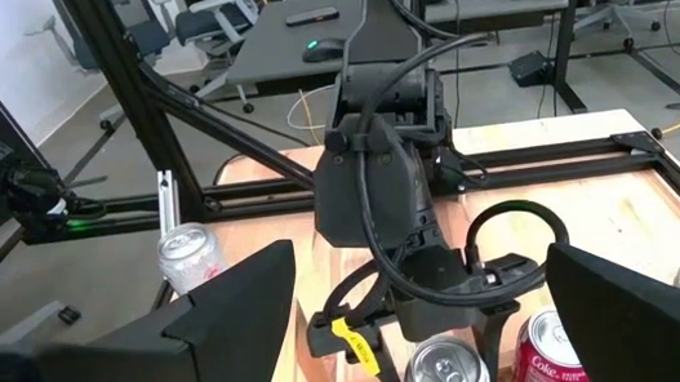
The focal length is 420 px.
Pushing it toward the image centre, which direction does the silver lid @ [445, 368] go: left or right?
left
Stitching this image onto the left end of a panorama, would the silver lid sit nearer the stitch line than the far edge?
yes
